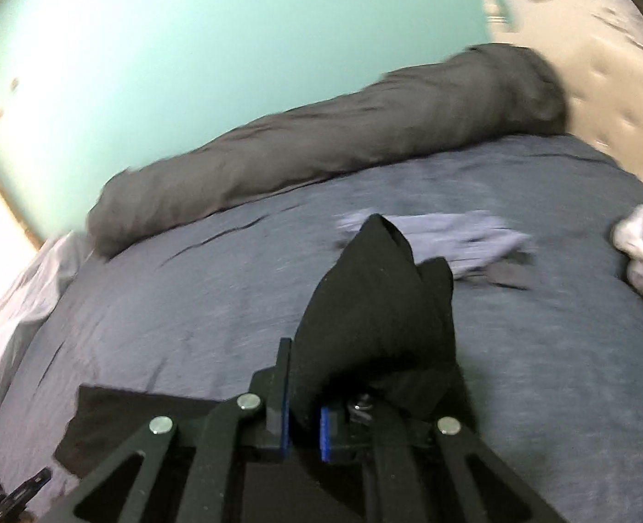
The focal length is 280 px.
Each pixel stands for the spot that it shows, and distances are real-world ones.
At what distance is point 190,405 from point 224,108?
3.093ft

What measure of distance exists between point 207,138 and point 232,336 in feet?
2.689

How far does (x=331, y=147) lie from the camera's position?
70.3cm

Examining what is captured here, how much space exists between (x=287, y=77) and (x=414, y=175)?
0.560m

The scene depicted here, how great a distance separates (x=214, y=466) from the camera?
4.6 cm

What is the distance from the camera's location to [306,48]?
754 mm

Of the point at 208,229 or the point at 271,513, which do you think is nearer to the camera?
the point at 271,513

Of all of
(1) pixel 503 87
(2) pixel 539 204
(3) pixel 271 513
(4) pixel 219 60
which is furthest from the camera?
(4) pixel 219 60

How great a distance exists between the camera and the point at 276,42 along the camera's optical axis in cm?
73.7

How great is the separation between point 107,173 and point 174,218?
0.601 metres

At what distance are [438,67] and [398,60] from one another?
0.512 feet

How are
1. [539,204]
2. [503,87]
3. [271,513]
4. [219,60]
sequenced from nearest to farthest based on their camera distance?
[271,513] < [539,204] < [503,87] < [219,60]

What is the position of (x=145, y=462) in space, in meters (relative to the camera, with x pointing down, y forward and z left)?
(0.045, 0.042, 0.039)

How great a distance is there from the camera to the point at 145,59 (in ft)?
2.359

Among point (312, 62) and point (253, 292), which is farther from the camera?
point (312, 62)

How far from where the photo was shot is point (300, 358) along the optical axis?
82mm

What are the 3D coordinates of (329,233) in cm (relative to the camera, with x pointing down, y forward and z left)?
(-5.4, 55.9, -1.6)

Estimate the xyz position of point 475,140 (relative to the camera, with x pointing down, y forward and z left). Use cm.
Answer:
(-33.8, 64.9, -42.8)

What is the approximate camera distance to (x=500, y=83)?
0.537 m

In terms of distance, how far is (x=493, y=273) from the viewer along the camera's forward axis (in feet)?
1.124

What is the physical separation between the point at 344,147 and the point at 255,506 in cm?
74.9

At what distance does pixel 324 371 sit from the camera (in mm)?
75

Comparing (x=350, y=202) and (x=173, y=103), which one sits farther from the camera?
(x=173, y=103)
